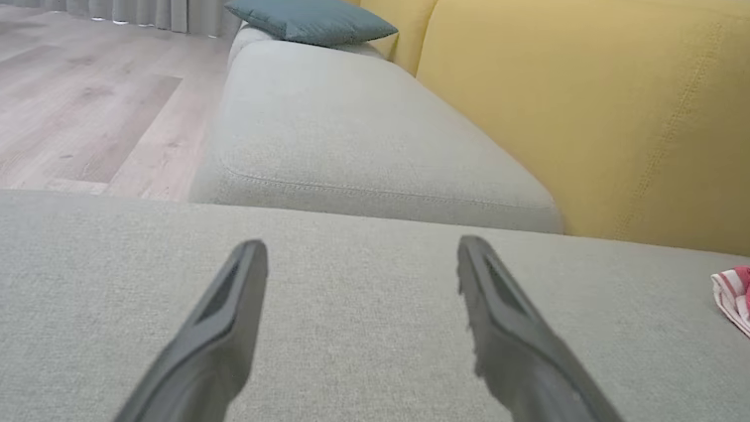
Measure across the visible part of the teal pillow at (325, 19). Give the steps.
True size ≈ 54.1 cm
Opposite edges: (238, 16), (385, 22)
Size in the image = √((385 − 238)² + (22 − 16)²) = 147 px
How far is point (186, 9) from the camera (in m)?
3.39
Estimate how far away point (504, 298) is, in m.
0.08
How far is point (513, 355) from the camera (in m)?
0.07
